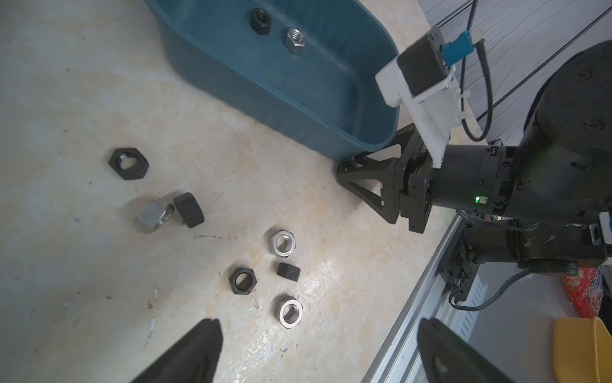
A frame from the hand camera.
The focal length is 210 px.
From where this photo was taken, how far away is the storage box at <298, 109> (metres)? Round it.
0.18 m
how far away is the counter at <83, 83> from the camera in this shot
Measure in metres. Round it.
0.16 m
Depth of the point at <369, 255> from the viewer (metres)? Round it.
0.27 m
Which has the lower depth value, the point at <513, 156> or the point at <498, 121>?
the point at <513, 156>
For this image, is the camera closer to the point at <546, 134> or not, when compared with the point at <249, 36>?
yes
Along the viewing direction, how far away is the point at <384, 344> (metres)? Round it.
0.26 m
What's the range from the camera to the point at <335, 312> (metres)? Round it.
0.23 m
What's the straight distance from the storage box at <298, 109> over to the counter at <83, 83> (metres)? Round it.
0.16 m
